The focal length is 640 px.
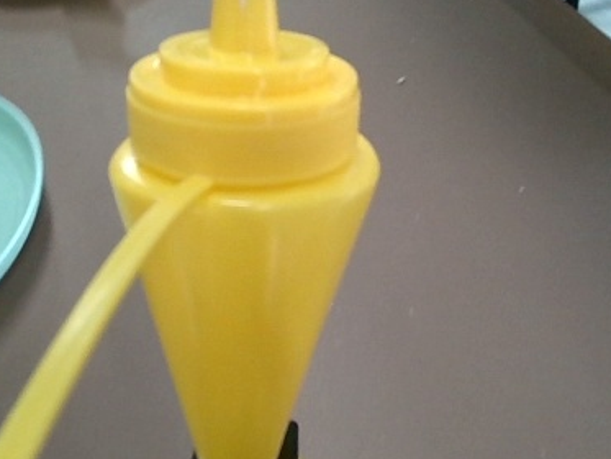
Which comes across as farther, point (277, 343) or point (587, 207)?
point (587, 207)

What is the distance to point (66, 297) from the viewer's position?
0.301m

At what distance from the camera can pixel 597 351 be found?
0.916 feet

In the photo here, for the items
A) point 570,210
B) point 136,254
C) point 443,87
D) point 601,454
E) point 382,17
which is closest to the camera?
point 136,254

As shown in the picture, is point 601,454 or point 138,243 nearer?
point 138,243

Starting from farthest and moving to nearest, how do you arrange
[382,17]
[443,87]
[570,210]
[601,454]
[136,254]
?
[382,17], [443,87], [570,210], [601,454], [136,254]

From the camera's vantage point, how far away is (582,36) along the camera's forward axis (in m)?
0.430

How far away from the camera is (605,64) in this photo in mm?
410

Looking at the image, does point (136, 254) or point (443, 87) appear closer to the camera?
point (136, 254)

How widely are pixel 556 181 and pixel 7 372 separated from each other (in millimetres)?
290

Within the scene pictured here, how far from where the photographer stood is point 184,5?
1.520 ft

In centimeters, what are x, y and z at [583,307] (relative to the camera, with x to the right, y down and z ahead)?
(12.8, 3.6, 29.4)

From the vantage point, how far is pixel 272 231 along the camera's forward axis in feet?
0.307

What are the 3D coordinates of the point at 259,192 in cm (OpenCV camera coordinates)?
(-0.7, -0.5, 9.3)

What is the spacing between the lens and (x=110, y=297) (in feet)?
0.279

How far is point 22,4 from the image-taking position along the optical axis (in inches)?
18.57

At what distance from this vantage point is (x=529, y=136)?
0.368 metres

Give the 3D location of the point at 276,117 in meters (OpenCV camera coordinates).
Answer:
(-0.004, -0.016, 0.090)

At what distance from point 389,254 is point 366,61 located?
15.9cm

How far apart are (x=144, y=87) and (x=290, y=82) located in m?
0.021

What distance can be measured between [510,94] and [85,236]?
10.40 inches

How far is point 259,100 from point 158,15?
40.2 cm

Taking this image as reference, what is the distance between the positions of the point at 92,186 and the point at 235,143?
28.0cm
